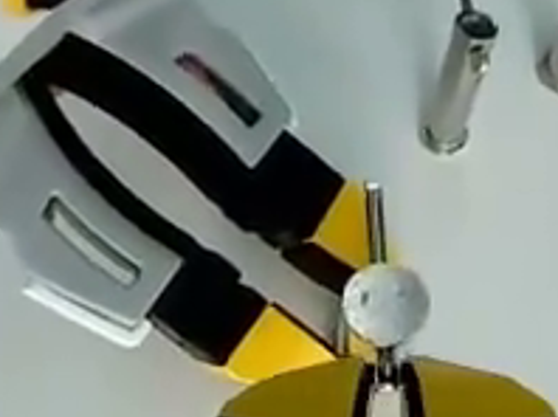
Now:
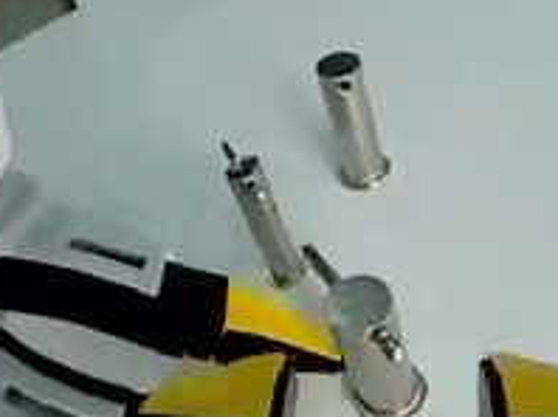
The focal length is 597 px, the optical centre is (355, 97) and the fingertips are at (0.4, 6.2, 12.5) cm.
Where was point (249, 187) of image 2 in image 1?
[472, 49]
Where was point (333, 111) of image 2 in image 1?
out of view
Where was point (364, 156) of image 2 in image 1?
out of view
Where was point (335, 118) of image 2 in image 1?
out of view
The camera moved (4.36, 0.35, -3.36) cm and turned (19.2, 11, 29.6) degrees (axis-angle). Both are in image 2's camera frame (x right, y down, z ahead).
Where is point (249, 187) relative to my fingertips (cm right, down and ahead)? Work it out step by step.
Same point in image 1: (472, 49)
Lens distortion: small
Without the rotation = (472, 49) rotated by (-19.2, -11, -29.6) degrees = (373, 220)
Disparity in x = 373 - 249 = 124 px
Pixels from centre = 373 - 355 = 18 px
Depth = (focal length * move right - pixels from centre * move ahead) / disparity = (597 * 4.36 - 18 * (-3.36)) / 124 = (2602.92 - (-60.48)) / 124 = 2663.4 / 124 = 21.5 cm
Right of the camera = (x - centre x) * depth / focal length = (249 - 355) * 21.5 / 597 = -3.8 cm
Down from the camera = (y - centre y) * depth / focal length = (187 - 97) * 21.5 / 597 = 3.2 cm
From the fingertips = (right, down, depth) - fingertips = (-3.8, 3.2, 21.5) - (0.4, 6.2, 12.5) = (-4.2, -3.0, 9.0) cm
Is that point where the fingertips would close? no
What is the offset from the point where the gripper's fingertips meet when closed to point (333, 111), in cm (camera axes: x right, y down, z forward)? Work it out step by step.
Same point in image 1: out of view, so can't triangulate
Estimated depth ~ 25.9 cm
Right of the camera = (x - centre x) * depth / focal length = (333 - 355) * 25.9 / 597 = -1.0 cm
Down from the camera = (y - centre y) * depth / focal length = (111 - 97) * 25.9 / 597 = 0.6 cm
From the fingertips = (right, down, depth) - fingertips = (-1.0, 0.6, 25.9) - (0.4, 6.2, 12.5) = (-1.4, -5.6, 13.4) cm
Is that point where the fingertips would close? no
